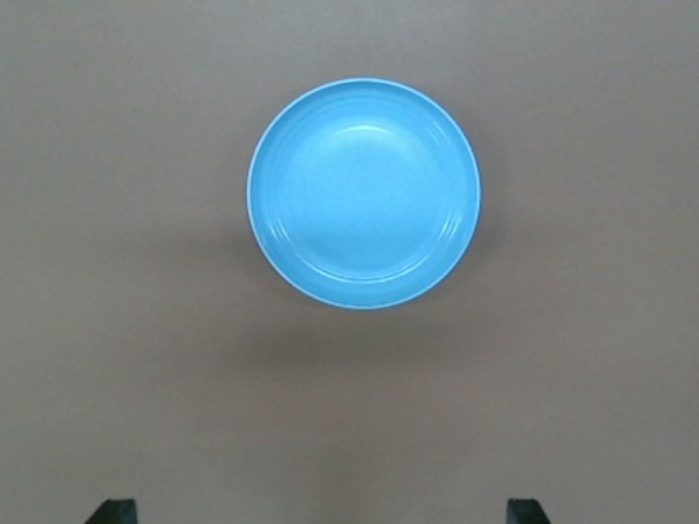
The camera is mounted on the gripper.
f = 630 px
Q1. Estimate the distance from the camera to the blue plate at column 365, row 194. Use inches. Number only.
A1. 21.6

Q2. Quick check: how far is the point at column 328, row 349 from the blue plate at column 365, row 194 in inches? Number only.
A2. 6.0

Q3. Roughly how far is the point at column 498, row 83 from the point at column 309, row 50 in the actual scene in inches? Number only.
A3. 6.3

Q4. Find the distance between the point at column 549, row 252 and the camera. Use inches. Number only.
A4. 22.4

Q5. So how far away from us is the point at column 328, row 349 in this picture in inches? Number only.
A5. 23.3

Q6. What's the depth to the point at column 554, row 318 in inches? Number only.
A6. 23.0

